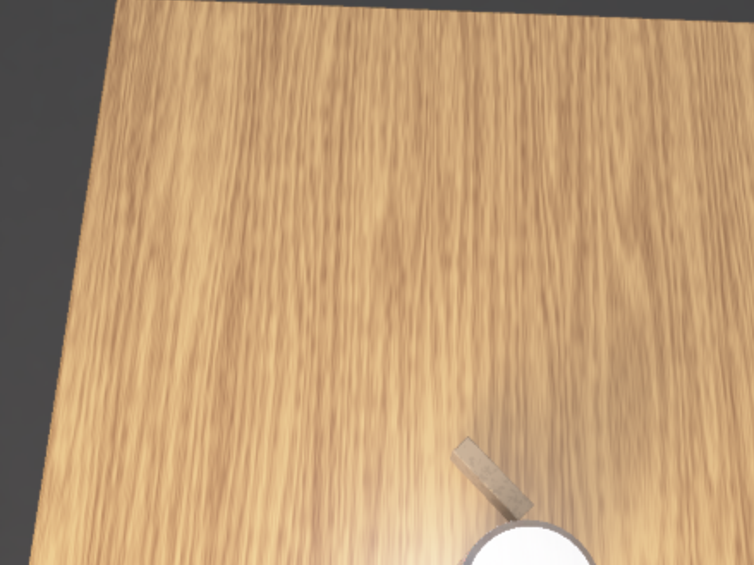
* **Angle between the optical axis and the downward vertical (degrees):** 20°
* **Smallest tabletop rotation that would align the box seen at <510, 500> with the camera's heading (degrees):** 40°
